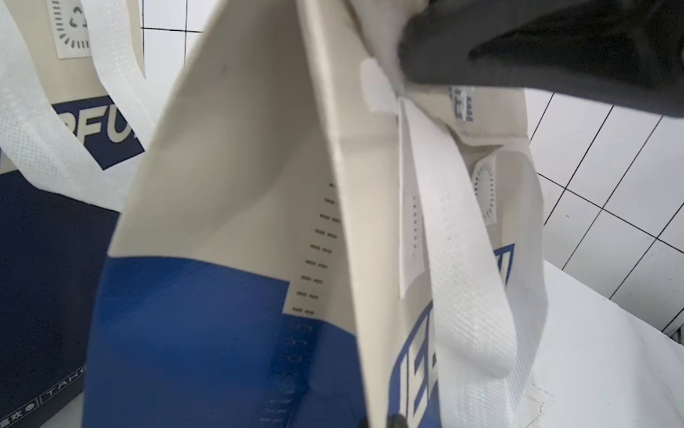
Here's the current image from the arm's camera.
Prompt: Which is further off, the spot at 54,96 or the spot at 659,296?
[A] the spot at 659,296 [B] the spot at 54,96
Response: A

Prompt: Depth to the spot at 373,90, please.
[A] 52 mm [B] 81 mm [C] 33 mm
Response: B

Prompt: What's the depth of the spot at 585,79 in this frame?
[A] 87 mm [B] 26 mm [C] 47 mm
Response: A

Prompt: How far back from the lens is the spot at 1,115?
[A] 155 mm [B] 444 mm [C] 91 mm [D] 262 mm
Response: A

Prompt: At what distance from the camera does the spot at 619,187 appear?
[A] 548 mm [B] 979 mm [C] 306 mm
Response: A

Prompt: the camera and the spot at 117,29 more than 450 mm apart?
[A] No [B] Yes
Response: A

Prompt: Now find how far the spot at 585,79 is from the spot at 117,29.
[A] 370 mm [B] 196 mm [C] 104 mm [D] 698 mm
Response: B

